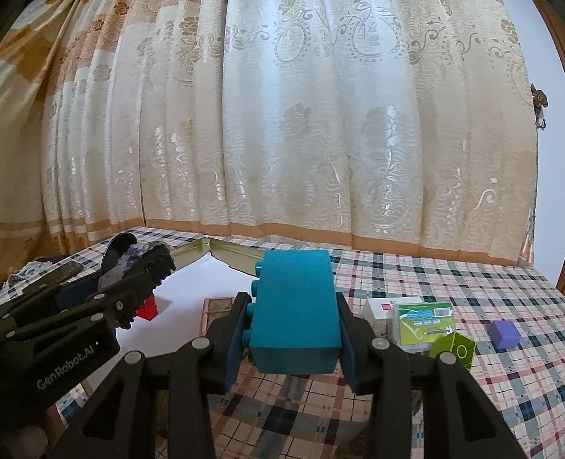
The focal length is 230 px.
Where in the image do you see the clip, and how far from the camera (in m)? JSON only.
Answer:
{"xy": [112, 276], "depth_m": 0.133}

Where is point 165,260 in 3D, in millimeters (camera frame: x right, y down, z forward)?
(-86, 22, 156)

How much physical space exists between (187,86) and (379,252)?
610mm

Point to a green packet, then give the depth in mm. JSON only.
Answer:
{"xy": [424, 323], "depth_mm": 194}

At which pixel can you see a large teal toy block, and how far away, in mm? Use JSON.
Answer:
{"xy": [295, 311], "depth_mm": 97}

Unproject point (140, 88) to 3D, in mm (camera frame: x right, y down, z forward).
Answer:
(-415, -418, 498)

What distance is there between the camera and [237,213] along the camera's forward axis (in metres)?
0.53

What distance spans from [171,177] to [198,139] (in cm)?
13.9

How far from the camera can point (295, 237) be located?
52.6 cm

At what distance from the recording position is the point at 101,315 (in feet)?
0.24

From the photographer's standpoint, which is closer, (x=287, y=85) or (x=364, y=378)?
(x=364, y=378)

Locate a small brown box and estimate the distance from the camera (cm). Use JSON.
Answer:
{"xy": [219, 307], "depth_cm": 25.2}

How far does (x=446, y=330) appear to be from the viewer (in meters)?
0.18

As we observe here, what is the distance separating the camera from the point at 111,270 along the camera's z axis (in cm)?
13.7

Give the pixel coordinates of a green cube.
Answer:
(455, 350)

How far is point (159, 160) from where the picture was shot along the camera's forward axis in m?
0.56

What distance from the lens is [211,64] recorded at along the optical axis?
0.42 m

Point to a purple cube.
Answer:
(505, 334)

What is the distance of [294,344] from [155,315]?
0.24 metres

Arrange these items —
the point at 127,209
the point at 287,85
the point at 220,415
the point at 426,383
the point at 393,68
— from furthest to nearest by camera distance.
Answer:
the point at 127,209 > the point at 287,85 > the point at 393,68 > the point at 220,415 > the point at 426,383

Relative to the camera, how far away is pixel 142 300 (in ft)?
0.44

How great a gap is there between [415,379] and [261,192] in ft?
1.61

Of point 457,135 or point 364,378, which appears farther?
point 457,135
